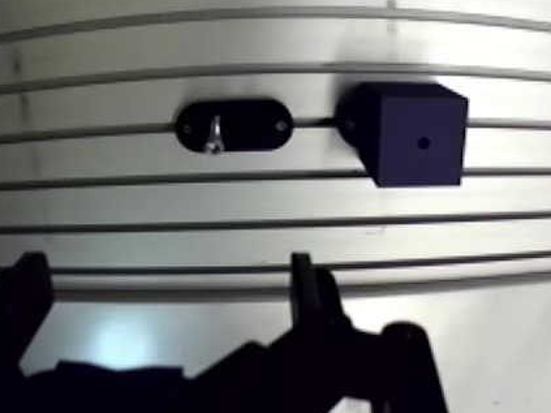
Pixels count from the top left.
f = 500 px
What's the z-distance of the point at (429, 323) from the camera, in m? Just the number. 0.529
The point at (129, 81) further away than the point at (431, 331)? Nope
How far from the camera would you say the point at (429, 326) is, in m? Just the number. 0.531
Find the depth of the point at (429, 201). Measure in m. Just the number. 0.482
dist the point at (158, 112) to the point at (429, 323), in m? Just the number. 0.363
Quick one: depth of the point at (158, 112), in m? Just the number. 0.438
